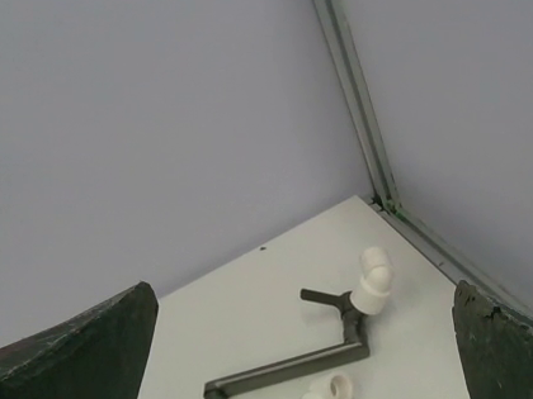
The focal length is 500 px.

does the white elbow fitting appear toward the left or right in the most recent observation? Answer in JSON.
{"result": "right"}
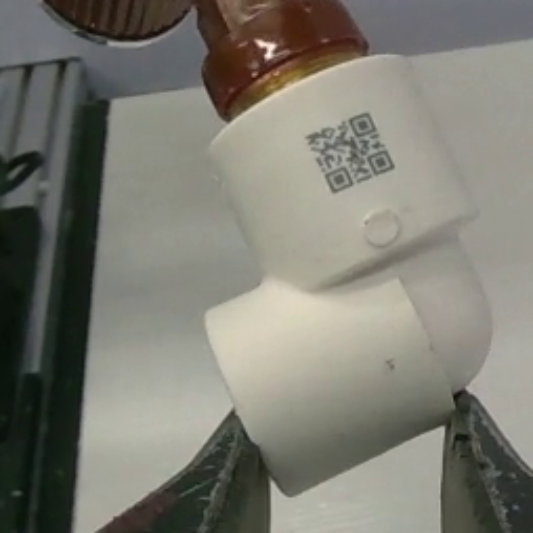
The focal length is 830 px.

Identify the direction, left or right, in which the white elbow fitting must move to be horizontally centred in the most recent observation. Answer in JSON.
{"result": "left"}
